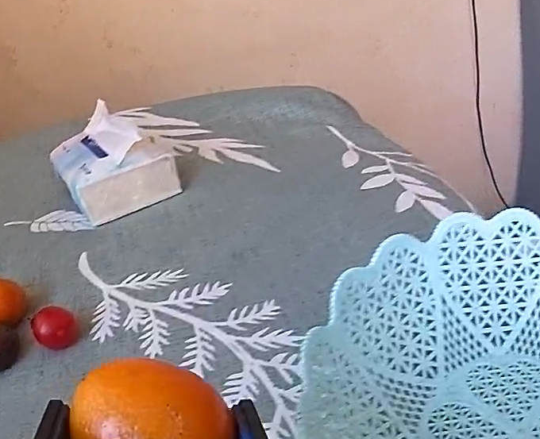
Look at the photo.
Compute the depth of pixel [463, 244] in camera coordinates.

263 millimetres

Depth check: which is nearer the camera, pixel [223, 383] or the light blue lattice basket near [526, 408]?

The light blue lattice basket near [526, 408]

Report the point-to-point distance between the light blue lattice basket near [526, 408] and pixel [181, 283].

238 millimetres

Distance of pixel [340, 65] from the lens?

1284 millimetres

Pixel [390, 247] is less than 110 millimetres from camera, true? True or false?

False

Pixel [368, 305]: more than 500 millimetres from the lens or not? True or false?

False

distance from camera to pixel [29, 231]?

421 millimetres

